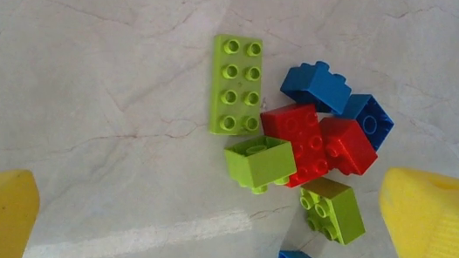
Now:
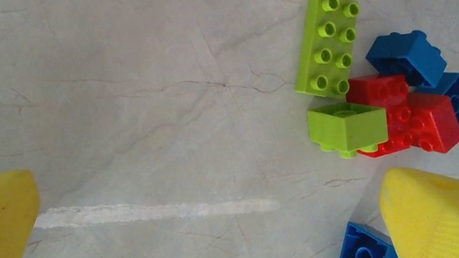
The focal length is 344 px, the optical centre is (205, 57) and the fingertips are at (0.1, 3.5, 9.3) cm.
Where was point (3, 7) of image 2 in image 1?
out of view
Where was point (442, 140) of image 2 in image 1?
[356, 163]
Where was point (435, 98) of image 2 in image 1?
[344, 124]
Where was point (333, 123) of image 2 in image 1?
[241, 161]
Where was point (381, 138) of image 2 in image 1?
[290, 170]
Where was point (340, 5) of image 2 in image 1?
[242, 47]
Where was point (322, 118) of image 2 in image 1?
[233, 156]
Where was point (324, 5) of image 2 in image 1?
[225, 49]
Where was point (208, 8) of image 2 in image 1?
[112, 66]
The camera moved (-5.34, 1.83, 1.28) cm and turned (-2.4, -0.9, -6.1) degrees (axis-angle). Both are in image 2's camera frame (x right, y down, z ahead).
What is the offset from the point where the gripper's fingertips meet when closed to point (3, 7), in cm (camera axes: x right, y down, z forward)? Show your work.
Same point in image 1: out of view, so can't triangulate
Estimated depth ~ 15.4 cm
Right of the camera ~ -9.2 cm
Down from the camera ~ -2.3 cm
Offset = (right, down, depth) - fingertips = (-9.2, -2.3, 15.4) - (0.1, 3.5, 9.3) = (-9.3, -5.8, 6.1) cm
Between the fingers? no
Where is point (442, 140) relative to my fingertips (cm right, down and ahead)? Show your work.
Same point in image 1: (356, 163)
Lens distortion: small
With the camera's turn undone = (356, 163) rotated by (2.4, 0.9, 6.1) degrees = (349, 164)
Disparity in x = 349 - 442 = -93 px
Pixels from centre = 349 - 205 = 144 px
Depth = (focal length * move right - pixels from centre * move ahead) / disparity = (344 * (-5.34) - 144 * 1.28) / (-93) = (-1836.96 - 184.32) / (-93) = -2021.28 / (-93) = 21.7 cm
Right of the camera ~ 15.2 cm
Down from the camera ~ 5.3 cm
Offset = (right, down, depth) - fingertips = (15.2, 5.3, 21.7) - (0.1, 3.5, 9.3) = (15.1, 1.8, 12.4) cm
Between the fingers? no
